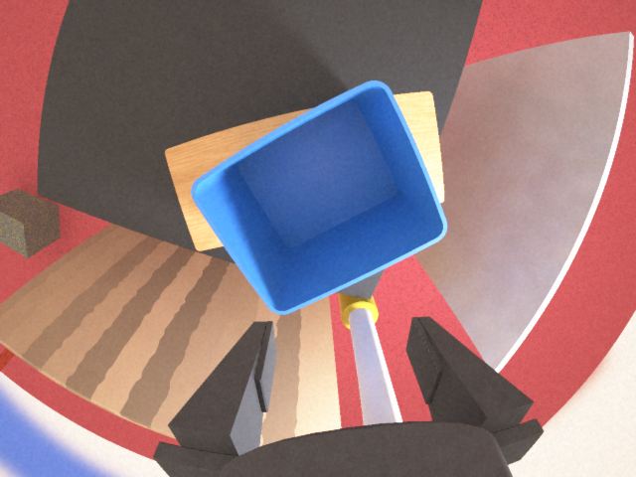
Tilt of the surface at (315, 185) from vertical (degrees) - 90 deg
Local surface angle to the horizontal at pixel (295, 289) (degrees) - 90 deg
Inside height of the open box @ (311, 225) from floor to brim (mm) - 227 mm
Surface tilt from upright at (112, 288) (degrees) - 0 deg
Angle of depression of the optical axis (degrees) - 68 deg
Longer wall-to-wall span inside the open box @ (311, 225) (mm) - 265 mm
